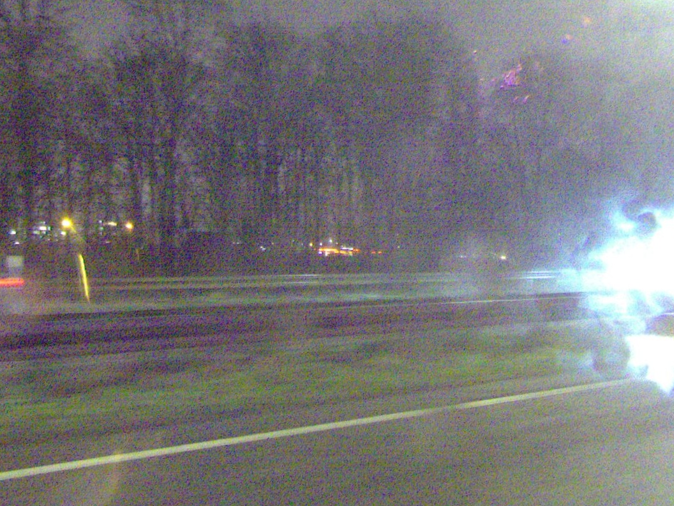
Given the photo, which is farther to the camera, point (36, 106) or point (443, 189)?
point (443, 189)

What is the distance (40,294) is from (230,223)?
12.2 m

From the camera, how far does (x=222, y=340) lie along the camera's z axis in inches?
242

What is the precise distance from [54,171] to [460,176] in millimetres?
20486

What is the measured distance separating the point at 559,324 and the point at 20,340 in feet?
22.3

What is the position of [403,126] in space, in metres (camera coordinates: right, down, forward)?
(2.34, -4.27, 21.95)

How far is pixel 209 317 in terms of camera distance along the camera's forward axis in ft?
19.8

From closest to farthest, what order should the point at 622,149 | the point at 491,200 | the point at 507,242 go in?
the point at 507,242 → the point at 622,149 → the point at 491,200

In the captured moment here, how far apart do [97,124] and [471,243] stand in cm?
1666

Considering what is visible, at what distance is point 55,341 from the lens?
17.6 ft

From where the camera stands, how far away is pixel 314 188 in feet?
75.2

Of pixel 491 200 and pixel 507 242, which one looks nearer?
pixel 507 242

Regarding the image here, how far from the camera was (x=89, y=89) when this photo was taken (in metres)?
29.7

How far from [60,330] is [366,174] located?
20579mm

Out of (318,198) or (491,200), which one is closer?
(318,198)

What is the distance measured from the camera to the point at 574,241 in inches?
1121

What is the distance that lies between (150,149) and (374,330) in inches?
1260

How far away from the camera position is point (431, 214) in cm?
3435

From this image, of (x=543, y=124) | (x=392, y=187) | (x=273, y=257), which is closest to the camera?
(x=273, y=257)

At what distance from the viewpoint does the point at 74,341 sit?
5482 mm

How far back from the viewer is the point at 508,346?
25.7 ft

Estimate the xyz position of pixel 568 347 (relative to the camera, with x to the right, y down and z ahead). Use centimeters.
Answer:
(293, 115, 792)

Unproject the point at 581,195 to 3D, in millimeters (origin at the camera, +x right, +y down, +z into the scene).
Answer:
(14165, -3205, 36128)
